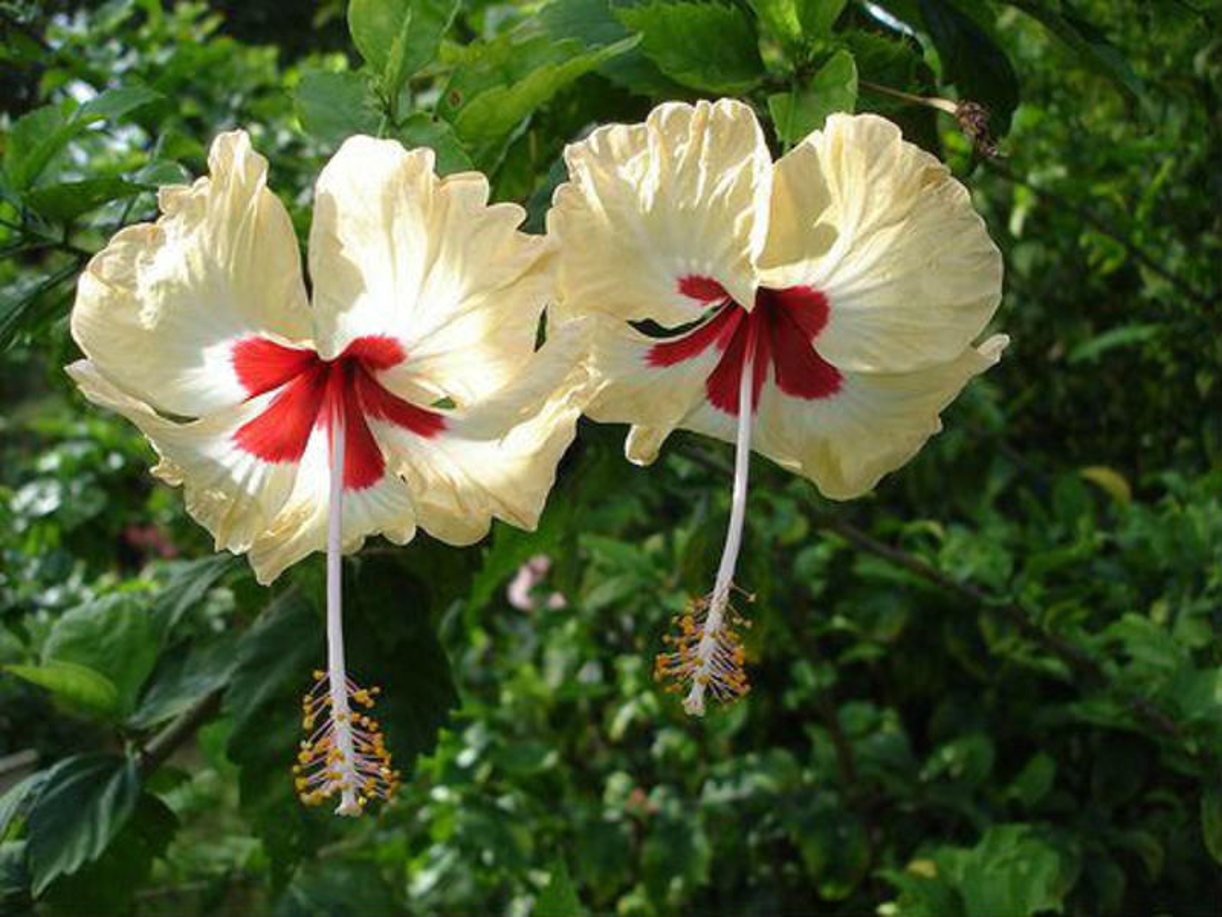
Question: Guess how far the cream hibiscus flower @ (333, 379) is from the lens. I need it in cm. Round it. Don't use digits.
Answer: Fifty centimetres.

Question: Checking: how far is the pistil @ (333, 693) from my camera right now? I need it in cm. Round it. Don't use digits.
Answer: Forty-eight centimetres.

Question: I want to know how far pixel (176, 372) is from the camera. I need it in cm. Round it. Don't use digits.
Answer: Forty-eight centimetres.

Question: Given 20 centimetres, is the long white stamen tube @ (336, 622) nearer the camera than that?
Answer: Nope.

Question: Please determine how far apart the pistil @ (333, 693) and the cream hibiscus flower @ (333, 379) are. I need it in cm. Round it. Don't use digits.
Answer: Seven centimetres.

